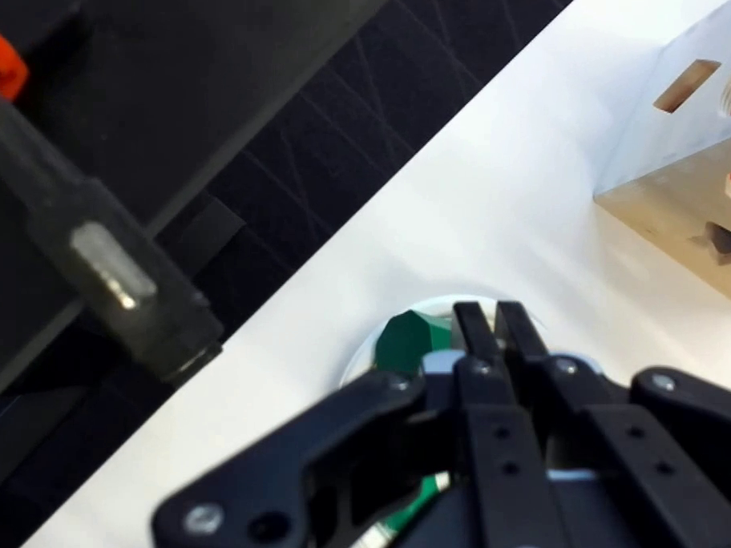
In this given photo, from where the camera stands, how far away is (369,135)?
1.232 meters

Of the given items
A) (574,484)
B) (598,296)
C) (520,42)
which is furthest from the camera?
(520,42)

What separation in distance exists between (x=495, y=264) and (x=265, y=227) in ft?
2.681

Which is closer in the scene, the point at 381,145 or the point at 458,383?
the point at 458,383

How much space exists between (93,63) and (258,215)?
976 mm

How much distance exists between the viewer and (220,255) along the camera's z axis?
3.572ft

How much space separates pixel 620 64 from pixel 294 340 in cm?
29.7

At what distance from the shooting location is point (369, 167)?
1.211 meters

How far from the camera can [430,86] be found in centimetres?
130.1

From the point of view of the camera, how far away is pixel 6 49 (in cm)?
13.0

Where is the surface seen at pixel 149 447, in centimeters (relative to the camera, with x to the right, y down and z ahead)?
(-10.5, 8.4, 28.8)

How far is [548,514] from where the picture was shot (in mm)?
76

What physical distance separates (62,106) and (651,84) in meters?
0.383

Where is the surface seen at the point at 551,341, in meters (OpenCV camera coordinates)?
(0.113, 0.041, 0.354)

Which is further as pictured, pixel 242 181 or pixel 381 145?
pixel 381 145

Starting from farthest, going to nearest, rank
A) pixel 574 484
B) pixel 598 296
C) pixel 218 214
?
1. pixel 218 214
2. pixel 598 296
3. pixel 574 484

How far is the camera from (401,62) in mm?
1297

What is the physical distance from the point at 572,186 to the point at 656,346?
4.60 inches

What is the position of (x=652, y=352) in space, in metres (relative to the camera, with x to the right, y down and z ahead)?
(0.185, 0.051, 0.375)

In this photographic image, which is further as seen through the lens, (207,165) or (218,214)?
(218,214)

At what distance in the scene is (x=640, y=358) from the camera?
1.218 feet

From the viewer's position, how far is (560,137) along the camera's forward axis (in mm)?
382
